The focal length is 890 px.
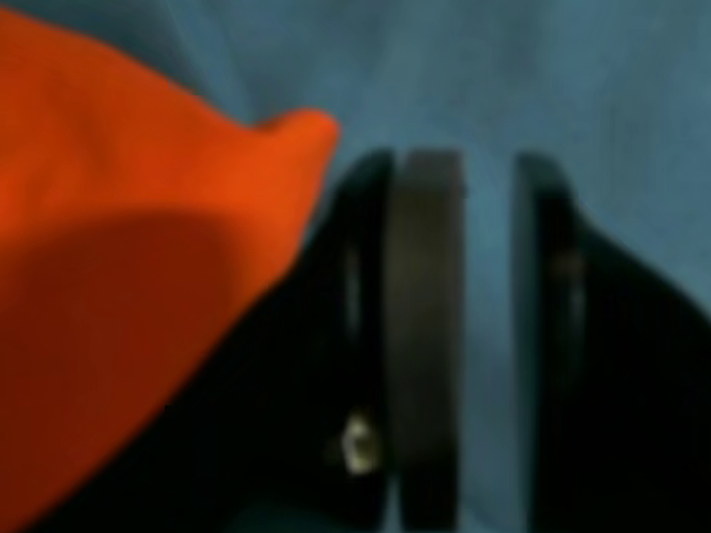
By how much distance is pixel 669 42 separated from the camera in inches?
7.79

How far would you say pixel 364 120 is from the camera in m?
0.210

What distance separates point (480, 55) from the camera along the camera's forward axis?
0.678ft

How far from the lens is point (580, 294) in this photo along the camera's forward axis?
3.32 inches

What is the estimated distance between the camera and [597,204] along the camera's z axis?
0.648ft

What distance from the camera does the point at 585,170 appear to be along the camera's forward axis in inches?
7.83
